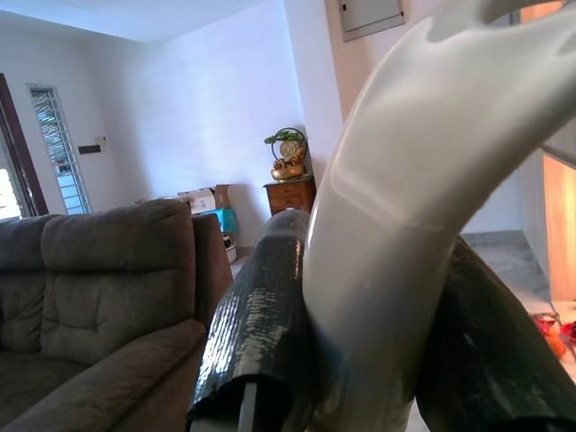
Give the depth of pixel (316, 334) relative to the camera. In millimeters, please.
61 millimeters

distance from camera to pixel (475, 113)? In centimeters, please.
6 centimeters

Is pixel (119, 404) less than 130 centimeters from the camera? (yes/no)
Yes

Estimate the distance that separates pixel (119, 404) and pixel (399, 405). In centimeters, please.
103 centimeters

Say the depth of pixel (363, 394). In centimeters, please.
6 centimeters

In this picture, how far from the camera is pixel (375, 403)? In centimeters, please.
6 centimeters

